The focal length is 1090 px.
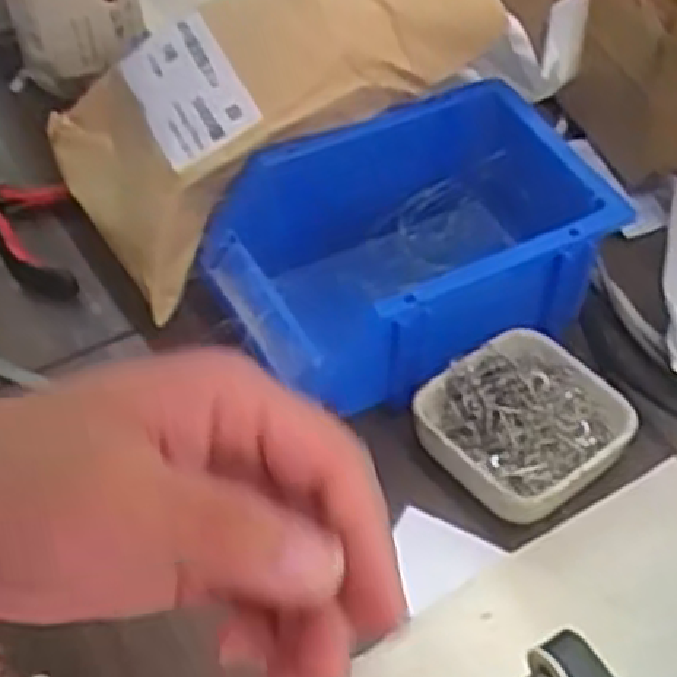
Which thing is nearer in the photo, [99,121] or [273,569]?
[273,569]

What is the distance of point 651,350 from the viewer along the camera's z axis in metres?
0.546

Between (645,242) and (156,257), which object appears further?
(645,242)

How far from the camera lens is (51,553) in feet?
0.888

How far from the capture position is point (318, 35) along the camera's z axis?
1.758 feet

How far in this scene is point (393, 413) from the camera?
1.739 feet

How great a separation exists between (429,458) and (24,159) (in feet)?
1.041

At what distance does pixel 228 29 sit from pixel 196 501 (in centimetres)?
34.3

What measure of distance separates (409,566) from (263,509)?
0.732ft

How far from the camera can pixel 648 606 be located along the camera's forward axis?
47.0 cm

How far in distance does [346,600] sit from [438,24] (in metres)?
0.356

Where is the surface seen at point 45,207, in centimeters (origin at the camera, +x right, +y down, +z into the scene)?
(-16.2, -7.1, 62.1)

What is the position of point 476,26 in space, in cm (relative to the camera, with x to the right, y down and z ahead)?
(6.8, -15.3, 55.1)

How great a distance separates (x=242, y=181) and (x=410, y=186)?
0.092 metres

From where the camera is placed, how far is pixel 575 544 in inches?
18.99

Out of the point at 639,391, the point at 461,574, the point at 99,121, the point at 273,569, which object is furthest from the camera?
the point at 99,121

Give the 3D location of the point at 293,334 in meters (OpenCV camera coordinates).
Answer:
(-0.020, -0.001, 0.507)

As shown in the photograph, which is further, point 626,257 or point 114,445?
point 626,257

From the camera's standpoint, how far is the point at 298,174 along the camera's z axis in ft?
1.838

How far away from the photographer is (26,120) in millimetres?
683

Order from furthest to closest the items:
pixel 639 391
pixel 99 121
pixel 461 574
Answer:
pixel 99 121 → pixel 639 391 → pixel 461 574

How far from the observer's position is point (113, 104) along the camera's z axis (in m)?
0.587

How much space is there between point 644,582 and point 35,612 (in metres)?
0.281
